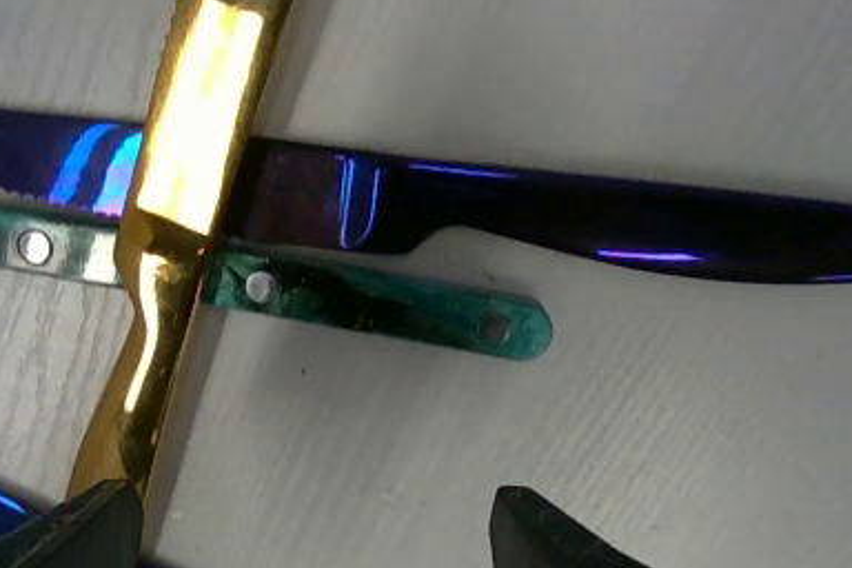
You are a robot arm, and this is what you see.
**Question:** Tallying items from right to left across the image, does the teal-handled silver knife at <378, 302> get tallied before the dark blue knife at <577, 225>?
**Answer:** no

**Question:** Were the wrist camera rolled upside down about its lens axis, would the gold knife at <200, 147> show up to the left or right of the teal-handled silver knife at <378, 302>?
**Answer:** right

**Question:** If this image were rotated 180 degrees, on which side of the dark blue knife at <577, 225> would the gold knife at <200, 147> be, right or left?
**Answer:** right

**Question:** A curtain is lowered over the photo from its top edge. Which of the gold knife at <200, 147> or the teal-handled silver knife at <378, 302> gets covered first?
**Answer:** the gold knife

